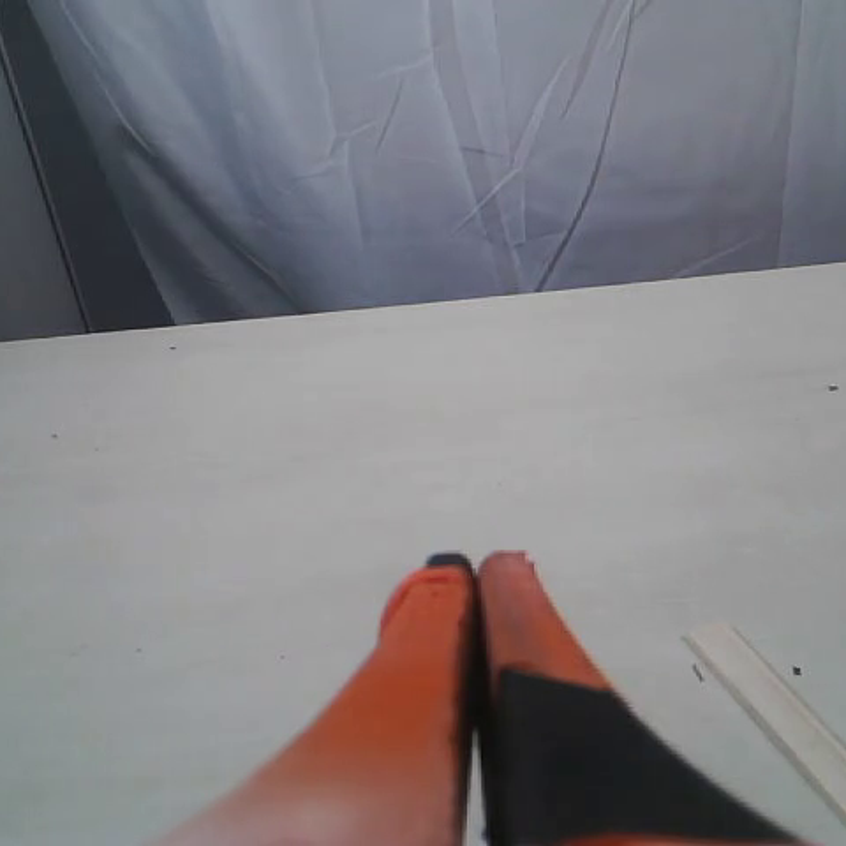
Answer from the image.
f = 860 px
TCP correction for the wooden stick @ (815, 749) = Right: 12.4 cm / down: 16.6 cm
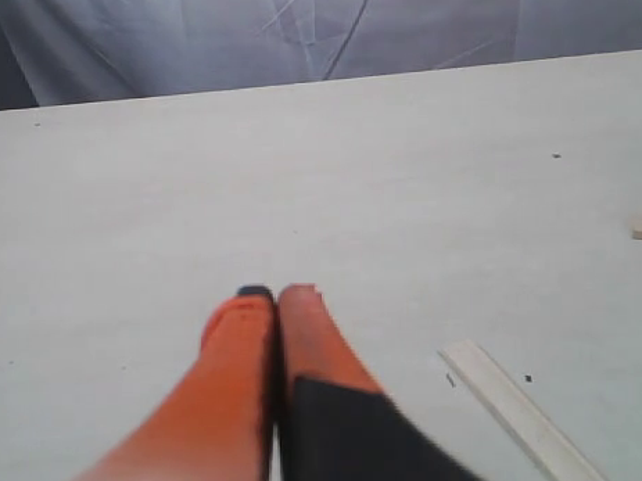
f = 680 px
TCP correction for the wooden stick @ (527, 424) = Right: 12.0 cm / down: 16.5 cm
